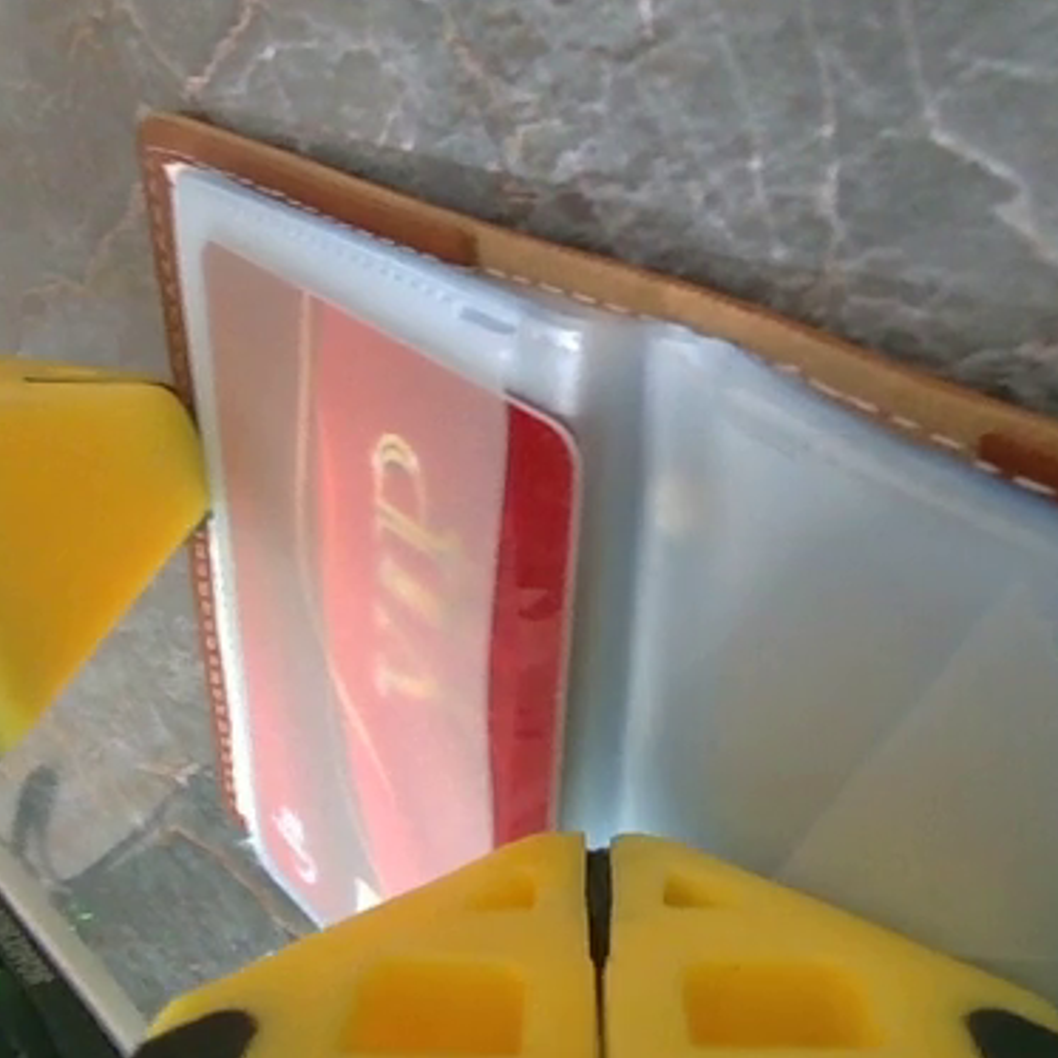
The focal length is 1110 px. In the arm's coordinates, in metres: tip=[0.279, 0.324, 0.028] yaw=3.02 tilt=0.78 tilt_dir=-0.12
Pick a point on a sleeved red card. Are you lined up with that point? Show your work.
Sleeved red card: at (409, 622)
Spot straight below the gripper: (654, 853)
Error right in the picture ≈ -0.026 m
Error up in the picture ≈ 0.014 m
Picture right, in the arm's axes = (cos(yaw), sin(yaw)) = (cos(3.02), sin(3.02)) = (-0.993, 0.121)
Picture up, in the arm's axes = (-sin(yaw), cos(yaw)) = (-0.121, -0.993)
Move = error right × picture right + error up × picture up = -0.026 × (-0.993, 0.121) + 0.014 × (-0.121, -0.993) = (0.024, -0.017) m
New position = tip + move = (0.279, 0.324) + (0.024, -0.017) = (0.303, 0.307) m
Distance to move = √(0.024² + (-0.017)²) = 0.029 m
Lined up (within 0.02 m)? 0.029 ≥ 0.02, so no
